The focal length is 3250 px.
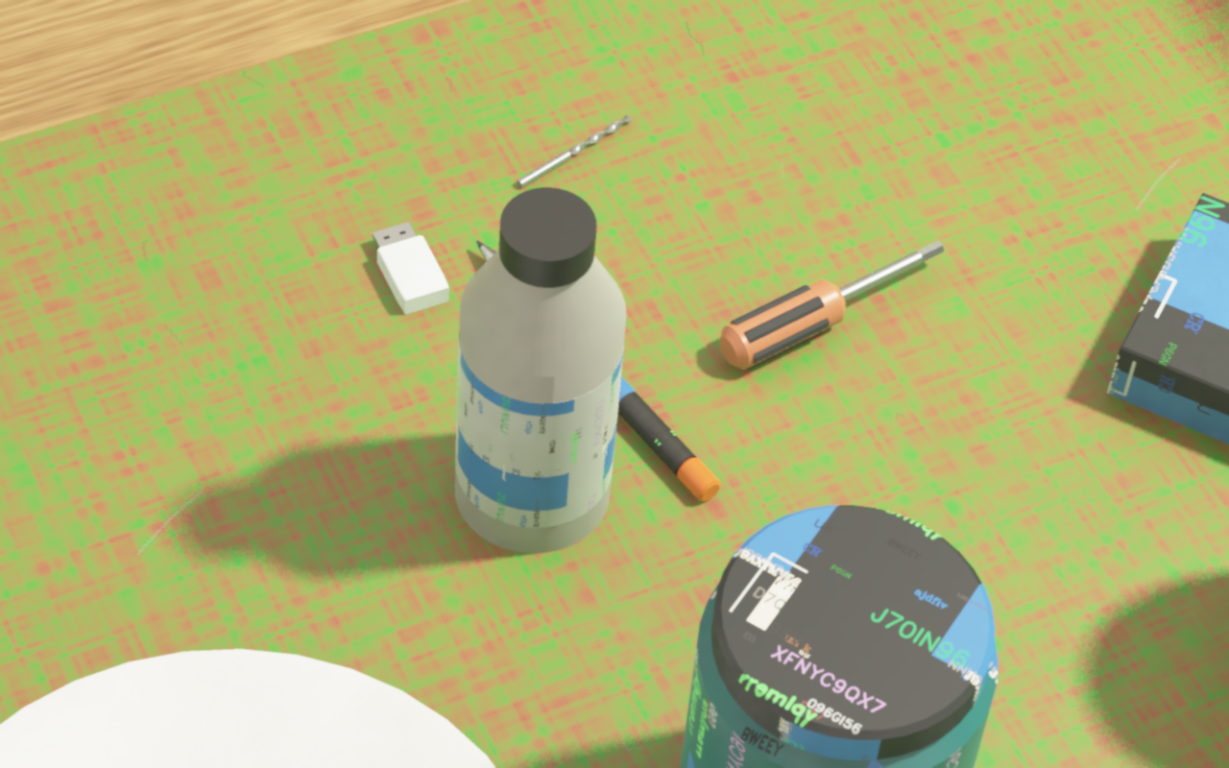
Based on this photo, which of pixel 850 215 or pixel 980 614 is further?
pixel 850 215

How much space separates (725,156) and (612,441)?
0.18m

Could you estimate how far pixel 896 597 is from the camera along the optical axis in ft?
3.10

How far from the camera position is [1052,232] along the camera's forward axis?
1197 mm

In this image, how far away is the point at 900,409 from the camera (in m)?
1.14

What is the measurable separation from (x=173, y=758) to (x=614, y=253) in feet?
0.87

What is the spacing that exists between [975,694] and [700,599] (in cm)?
17.4

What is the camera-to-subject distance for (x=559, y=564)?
1094 mm

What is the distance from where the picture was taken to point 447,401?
1.13 metres

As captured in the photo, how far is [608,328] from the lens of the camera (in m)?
1.02

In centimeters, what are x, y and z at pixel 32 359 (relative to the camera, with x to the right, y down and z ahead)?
(-20.3, -0.9, 113.5)

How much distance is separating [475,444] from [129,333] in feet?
0.51

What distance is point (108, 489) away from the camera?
110.3 cm

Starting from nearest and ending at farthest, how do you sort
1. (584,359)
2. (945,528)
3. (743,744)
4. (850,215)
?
(743,744)
(584,359)
(945,528)
(850,215)

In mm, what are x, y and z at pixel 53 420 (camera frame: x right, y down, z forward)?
(-193, 13, 1119)

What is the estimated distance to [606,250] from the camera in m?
1.18

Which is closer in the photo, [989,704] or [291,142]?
[989,704]
